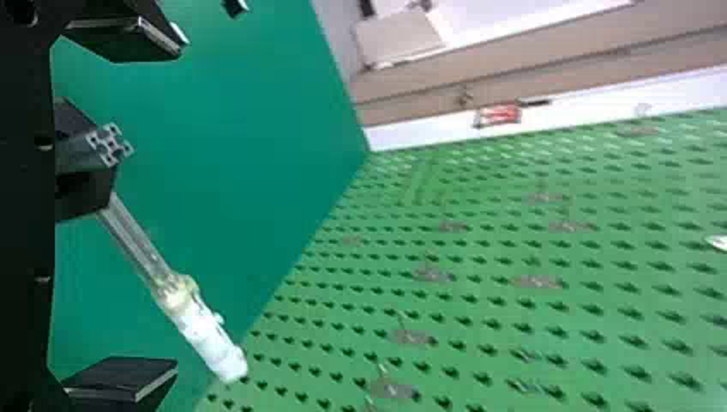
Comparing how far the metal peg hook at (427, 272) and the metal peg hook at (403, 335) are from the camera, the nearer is the metal peg hook at (403, 335).
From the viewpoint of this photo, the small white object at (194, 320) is 402mm away.
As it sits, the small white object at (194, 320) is 337mm tall.
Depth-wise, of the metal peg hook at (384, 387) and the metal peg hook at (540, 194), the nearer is the metal peg hook at (384, 387).
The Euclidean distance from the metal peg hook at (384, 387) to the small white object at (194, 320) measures 350mm.
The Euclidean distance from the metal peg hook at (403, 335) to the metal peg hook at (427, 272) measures 157mm.
